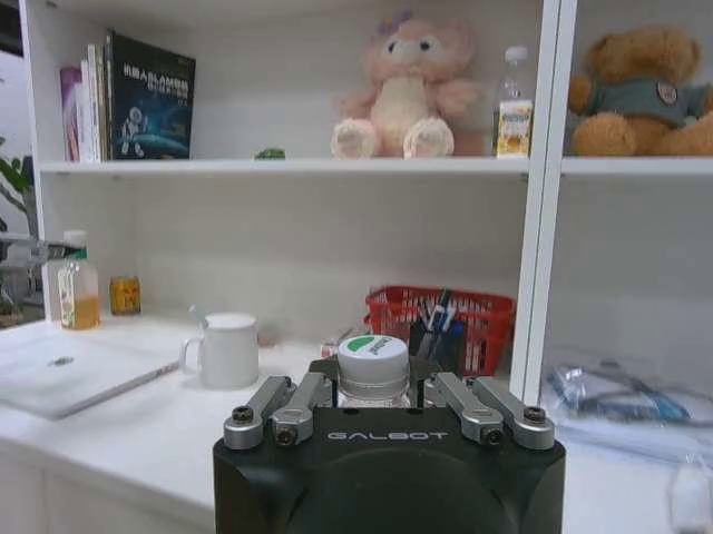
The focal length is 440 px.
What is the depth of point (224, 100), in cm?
99.5
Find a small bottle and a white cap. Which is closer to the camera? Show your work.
Small bottle: at (78, 278), depth: about 89.0 cm
White cap: at (516, 52), depth: about 66.6 cm
Comparison: 66.6 < 89.0
Answer: white cap
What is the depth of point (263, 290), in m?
1.027
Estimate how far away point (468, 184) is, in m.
0.824
